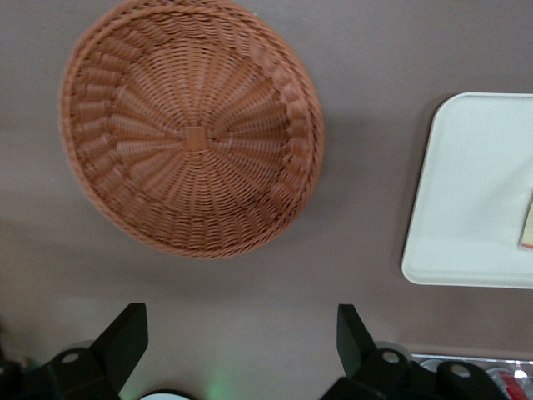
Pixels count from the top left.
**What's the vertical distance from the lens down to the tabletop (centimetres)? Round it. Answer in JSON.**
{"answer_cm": 40}

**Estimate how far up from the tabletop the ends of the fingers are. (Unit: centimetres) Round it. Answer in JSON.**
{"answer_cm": 27}

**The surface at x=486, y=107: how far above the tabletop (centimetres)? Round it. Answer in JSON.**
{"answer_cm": 0}

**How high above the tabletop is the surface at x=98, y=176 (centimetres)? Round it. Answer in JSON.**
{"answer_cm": 4}

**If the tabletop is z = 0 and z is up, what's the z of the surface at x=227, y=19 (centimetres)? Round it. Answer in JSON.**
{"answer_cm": 6}

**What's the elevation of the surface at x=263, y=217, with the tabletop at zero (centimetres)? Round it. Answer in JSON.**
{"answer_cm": 4}

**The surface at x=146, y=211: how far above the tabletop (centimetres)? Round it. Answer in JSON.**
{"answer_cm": 3}

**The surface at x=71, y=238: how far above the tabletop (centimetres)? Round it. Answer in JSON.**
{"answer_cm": 0}

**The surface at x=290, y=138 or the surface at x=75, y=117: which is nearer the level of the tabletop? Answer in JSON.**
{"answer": "surface at x=290, y=138"}

